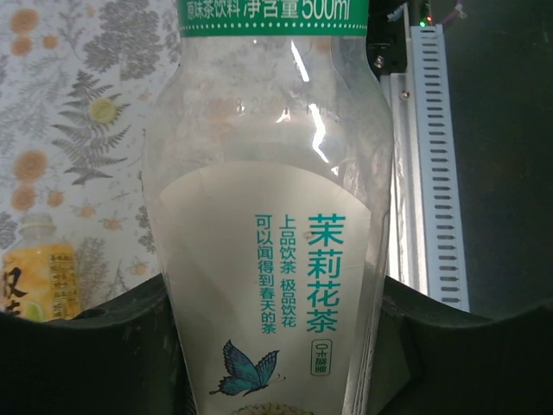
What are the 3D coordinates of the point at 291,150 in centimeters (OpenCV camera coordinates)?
(0.3, -1.0, 6.2)

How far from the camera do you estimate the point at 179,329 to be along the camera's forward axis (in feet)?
0.28

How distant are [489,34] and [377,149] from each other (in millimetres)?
479

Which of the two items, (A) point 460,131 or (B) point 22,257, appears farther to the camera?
(A) point 460,131

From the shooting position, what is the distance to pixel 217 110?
0.213 ft

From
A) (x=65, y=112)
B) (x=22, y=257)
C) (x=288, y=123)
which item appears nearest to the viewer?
(x=288, y=123)

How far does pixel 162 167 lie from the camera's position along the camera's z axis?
0.07 meters

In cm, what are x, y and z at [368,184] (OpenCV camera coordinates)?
(1.8, -0.5, 6.5)

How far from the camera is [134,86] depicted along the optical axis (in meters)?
0.43

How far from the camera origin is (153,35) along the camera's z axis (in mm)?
444

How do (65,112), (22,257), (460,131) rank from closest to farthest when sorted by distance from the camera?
(22,257) → (460,131) → (65,112)

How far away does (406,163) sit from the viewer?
0.39 m

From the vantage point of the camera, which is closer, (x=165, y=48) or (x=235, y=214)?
(x=235, y=214)

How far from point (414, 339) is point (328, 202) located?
0.03 meters

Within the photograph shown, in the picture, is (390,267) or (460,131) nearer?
(390,267)

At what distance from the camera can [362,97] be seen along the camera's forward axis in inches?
2.70

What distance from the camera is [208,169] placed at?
0.06m

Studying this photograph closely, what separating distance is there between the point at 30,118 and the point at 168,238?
46.7 centimetres

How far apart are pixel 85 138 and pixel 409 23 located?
0.43 metres

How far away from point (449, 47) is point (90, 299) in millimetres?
520

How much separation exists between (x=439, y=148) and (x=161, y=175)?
39.0 centimetres

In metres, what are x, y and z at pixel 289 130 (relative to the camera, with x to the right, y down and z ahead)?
(0.003, -0.014, 0.062)

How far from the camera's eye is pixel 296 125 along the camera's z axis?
63mm
